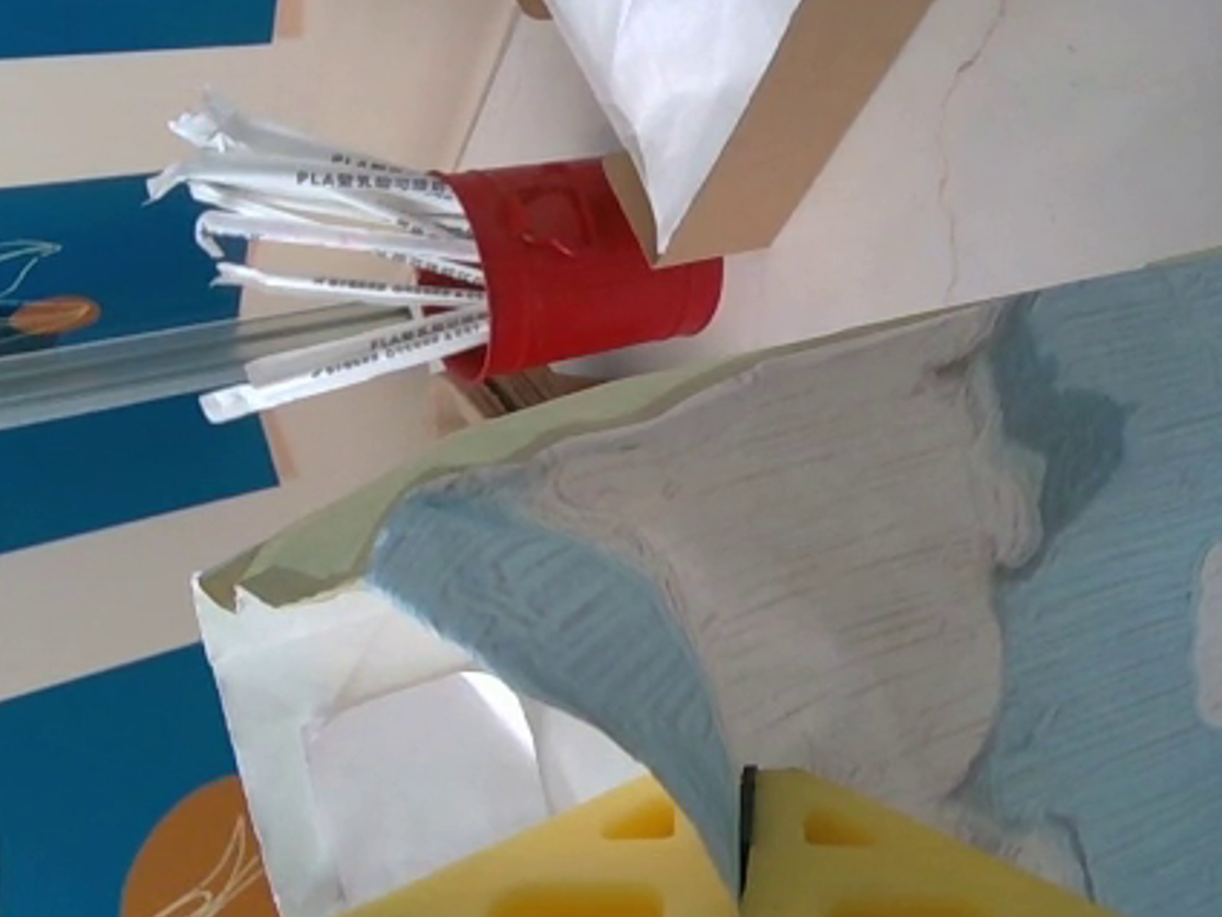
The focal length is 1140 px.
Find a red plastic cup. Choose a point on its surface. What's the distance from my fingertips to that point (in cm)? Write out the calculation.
Where the fingertips would meet: pixel (742, 823), depth: about 9.4 cm
Red plastic cup: pixel (574, 289), depth: about 48.3 cm
Forward = object depth - fingertip depth = 48.3 - 9.4 = 38.9 cm
Right of the fingertips: about -6.6 cm
Down from the fingertips: about -8.8 cm
Straight-line distance = sqrt(forward^2 + right^2 + down^2) = sqrt(38.9^2 + (-6.6)^2 + (-8.8)^2) = 40.4 cm
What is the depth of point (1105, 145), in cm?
33.0
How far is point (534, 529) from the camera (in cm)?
8.8
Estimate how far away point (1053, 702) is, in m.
0.129
